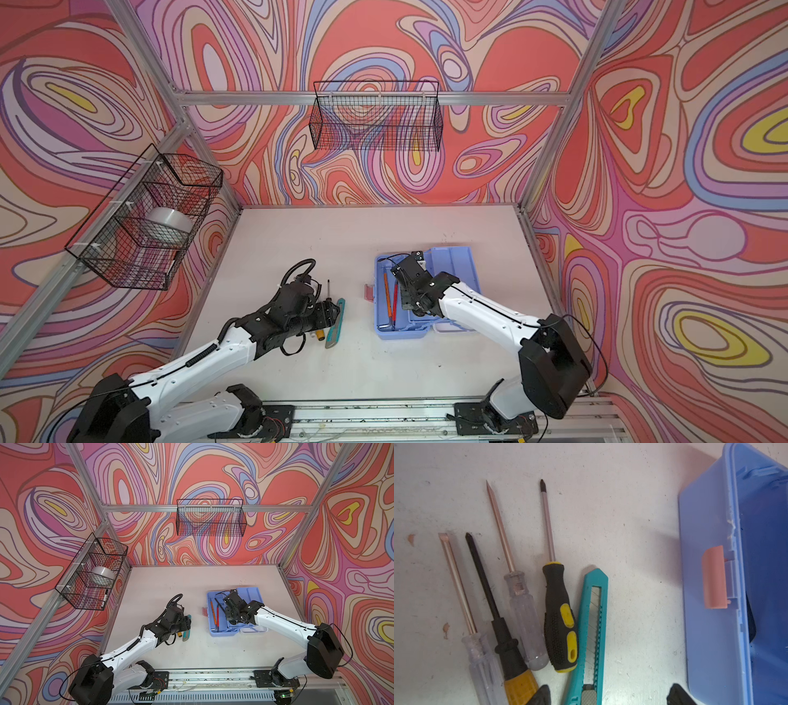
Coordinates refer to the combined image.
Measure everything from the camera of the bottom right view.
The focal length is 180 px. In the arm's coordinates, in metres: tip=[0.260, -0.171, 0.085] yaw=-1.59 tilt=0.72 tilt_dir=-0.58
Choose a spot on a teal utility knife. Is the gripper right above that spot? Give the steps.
Teal utility knife: at (592, 645)
Going straight down, the gripper lands at: (574, 668)
Error right in the image ≈ 0.017 m
Error up in the image ≈ 0.015 m
Image right, in the arm's axes = (cos(yaw), sin(yaw)) = (cos(-1.59), sin(-1.59)) = (-0.019, -1.000)
Image up, in the arm's axes = (-sin(yaw), cos(yaw)) = (1.000, -0.019)
Move = error right × image right + error up × image up = 0.017 × (-0.019, -1.000) + 0.015 × (1.000, -0.019) = (0.015, -0.017) m
Target = tip + move = (0.260, -0.171) + (0.015, -0.017) = (0.275, -0.188) m
Distance to move = √(0.015² + (-0.017)²) = 0.023 m
Lined up (within 0.02 m)? 0.023 ≥ 0.02, so no
